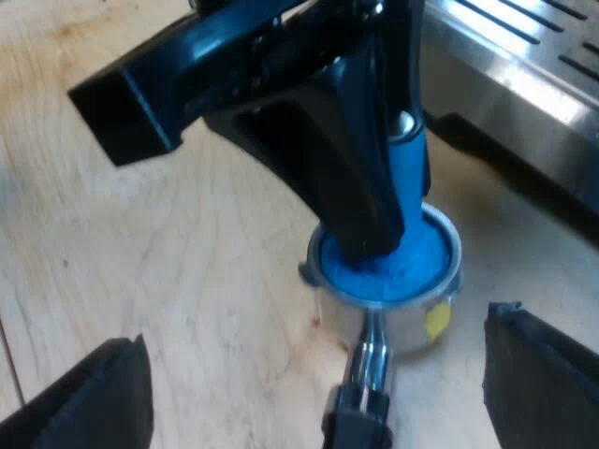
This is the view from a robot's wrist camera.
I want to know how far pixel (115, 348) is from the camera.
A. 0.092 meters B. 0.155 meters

A

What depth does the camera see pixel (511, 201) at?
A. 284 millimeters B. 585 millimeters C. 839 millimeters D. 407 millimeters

A

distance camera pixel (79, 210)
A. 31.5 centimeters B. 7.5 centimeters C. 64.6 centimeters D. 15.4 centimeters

A

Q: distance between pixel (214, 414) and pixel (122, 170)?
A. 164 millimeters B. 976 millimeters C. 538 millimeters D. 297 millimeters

A

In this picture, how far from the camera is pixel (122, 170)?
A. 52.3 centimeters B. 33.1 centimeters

B

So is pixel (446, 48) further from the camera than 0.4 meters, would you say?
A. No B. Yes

A

